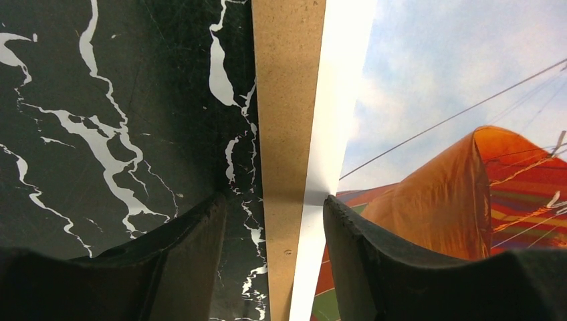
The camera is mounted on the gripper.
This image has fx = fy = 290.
Which is the more distant of point (245, 106) and point (355, 301)? Answer: point (245, 106)
distance point (245, 106) and point (95, 23)
(Unit: inches) Just the number. Answer: 2.2
Find the depth of point (95, 23). (Unit: inches) Just the number. Answer: 3.6
Work out how far point (206, 18) is from the camera's viewpoint. (Unit: inches) Just the number. Answer: 3.8
